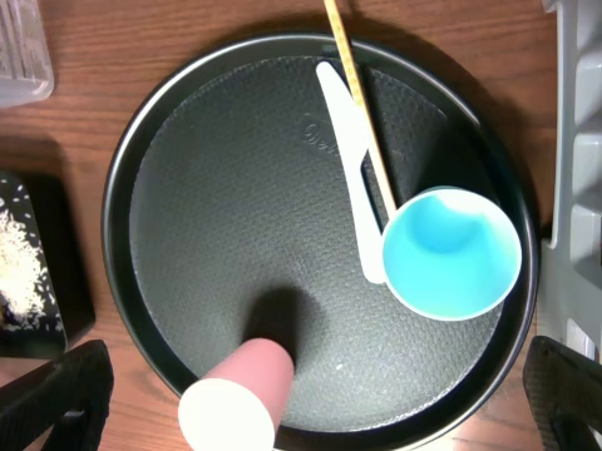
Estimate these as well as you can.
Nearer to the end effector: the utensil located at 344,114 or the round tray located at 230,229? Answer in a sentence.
Between the utensil located at 344,114 and the round tray located at 230,229, the end-of-arm tool is nearest to the utensil.

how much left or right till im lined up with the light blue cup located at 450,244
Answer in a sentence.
The arm's lateral step to align the jaws with the light blue cup located at 450,244 is 0.096 m to the right.

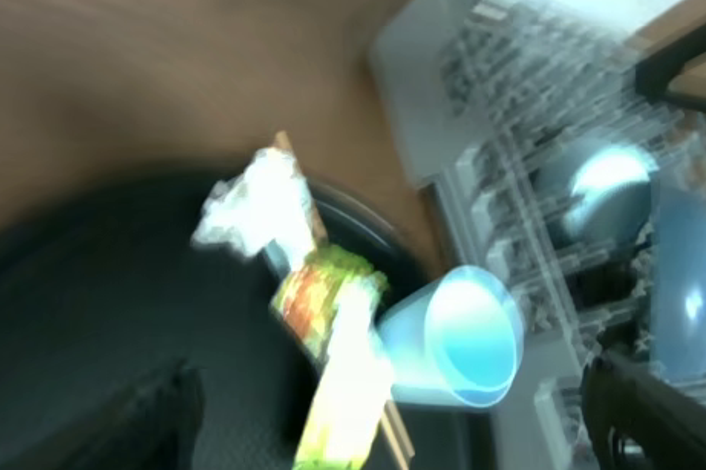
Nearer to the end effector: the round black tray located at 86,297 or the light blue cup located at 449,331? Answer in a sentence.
Between the round black tray located at 86,297 and the light blue cup located at 449,331, the end-of-arm tool is nearest to the round black tray.

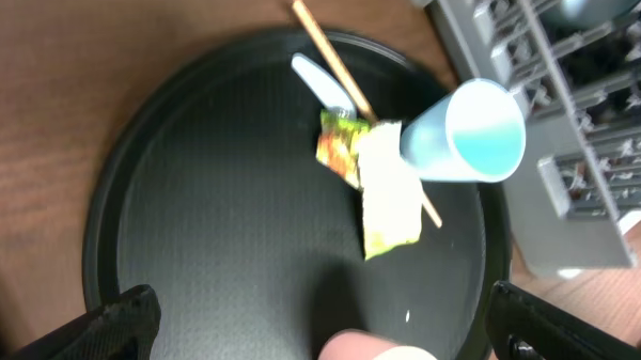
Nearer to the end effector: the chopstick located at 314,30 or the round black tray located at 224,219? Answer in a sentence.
Between the chopstick located at 314,30 and the round black tray located at 224,219, the end-of-arm tool is nearest to the round black tray.

